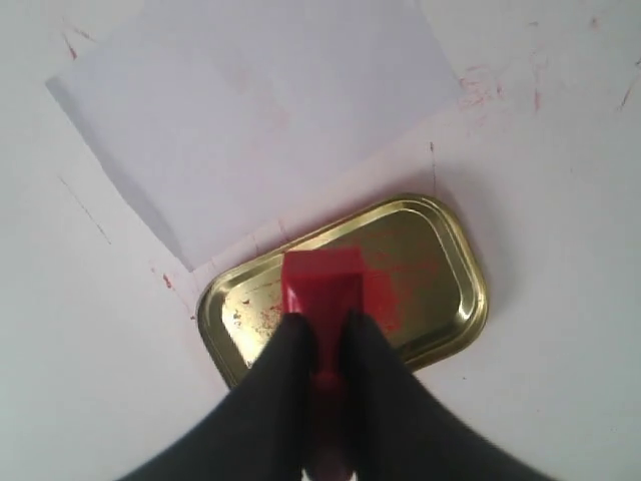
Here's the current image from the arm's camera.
### What's the depth to the spot at (268, 145)? Reply in plain English.
8.9 inches, roughly.

### hey which is further back, the spot at (133, 87) or the spot at (114, 406)
Reply in plain English.
Looks like the spot at (114, 406).

### The spot at (239, 198) is how far from the camera? Reply in plain English.
I'd say 9.1 inches.

